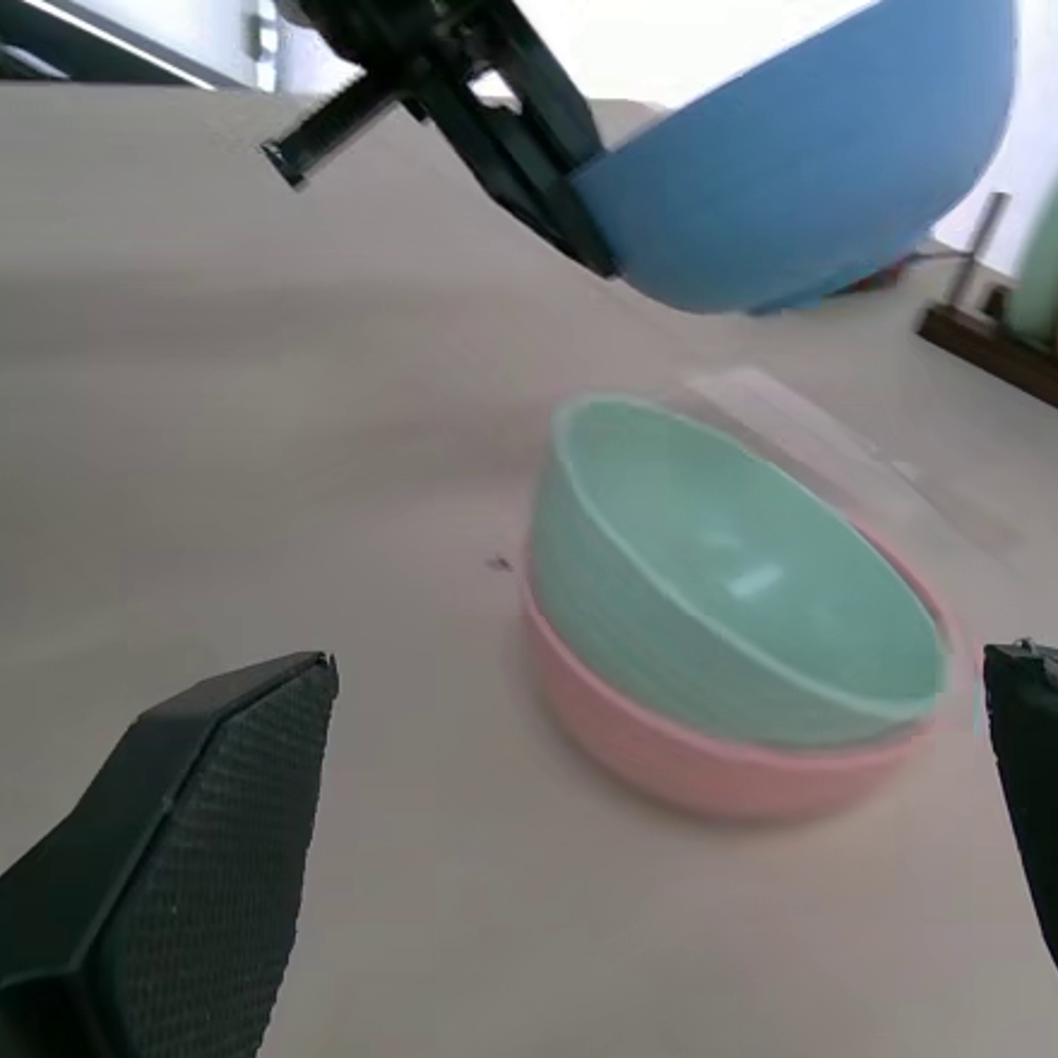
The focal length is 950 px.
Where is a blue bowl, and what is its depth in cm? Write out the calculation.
Pixel: (806, 174)
Edges: (623, 274), (1016, 60)
Size in the image = sqrt((1016 - 623)^2 + (274 - 60)^2) = 447 px
Actual size: about 12.5 cm
Distance = focal length * actual size / size in the image = 950 * 12.5 / 447 = 26.6 cm
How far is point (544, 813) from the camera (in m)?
0.259
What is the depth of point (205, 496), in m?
0.336
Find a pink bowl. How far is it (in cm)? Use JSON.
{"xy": [693, 770], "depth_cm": 25.3}
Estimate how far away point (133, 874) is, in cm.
6.0
